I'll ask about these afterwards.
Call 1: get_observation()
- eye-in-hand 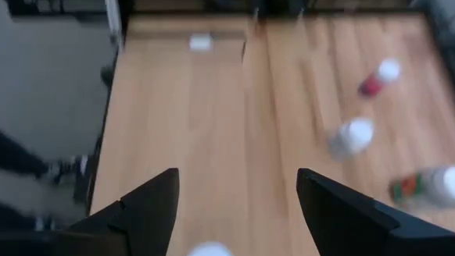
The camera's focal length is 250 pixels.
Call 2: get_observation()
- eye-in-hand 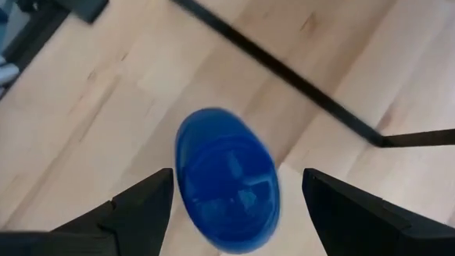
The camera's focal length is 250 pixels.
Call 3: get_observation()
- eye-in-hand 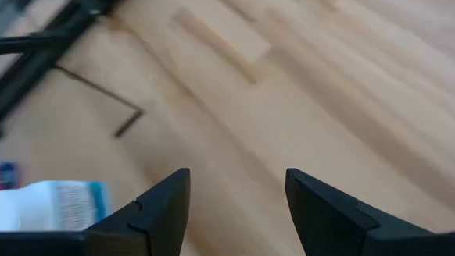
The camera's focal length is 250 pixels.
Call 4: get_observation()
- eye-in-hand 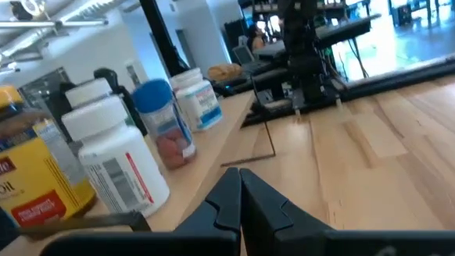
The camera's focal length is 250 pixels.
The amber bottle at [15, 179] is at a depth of 20.6 cm.
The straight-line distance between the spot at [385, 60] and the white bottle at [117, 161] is 406.7 cm.
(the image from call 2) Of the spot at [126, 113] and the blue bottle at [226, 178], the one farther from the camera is the spot at [126, 113].
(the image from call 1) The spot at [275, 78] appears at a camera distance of 56.4 cm.
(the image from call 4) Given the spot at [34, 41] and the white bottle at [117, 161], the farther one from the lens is the spot at [34, 41].
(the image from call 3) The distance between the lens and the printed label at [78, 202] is 19.0 cm.
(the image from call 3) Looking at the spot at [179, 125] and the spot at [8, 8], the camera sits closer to the spot at [179, 125].
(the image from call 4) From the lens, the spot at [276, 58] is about 116.5 cm away.
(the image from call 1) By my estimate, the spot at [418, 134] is 52.4 cm from the camera.
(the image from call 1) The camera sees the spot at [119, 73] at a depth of 38.2 cm.
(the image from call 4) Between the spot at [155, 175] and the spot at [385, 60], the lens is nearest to the spot at [155, 175].
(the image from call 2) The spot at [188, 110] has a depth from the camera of 18.9 cm.
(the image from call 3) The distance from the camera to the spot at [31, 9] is 55.5 cm.
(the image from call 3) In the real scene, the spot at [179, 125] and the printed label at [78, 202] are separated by 21.5 cm, point to point.
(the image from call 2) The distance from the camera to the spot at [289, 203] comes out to 18.9 cm.
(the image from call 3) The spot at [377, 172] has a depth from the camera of 30.8 cm.
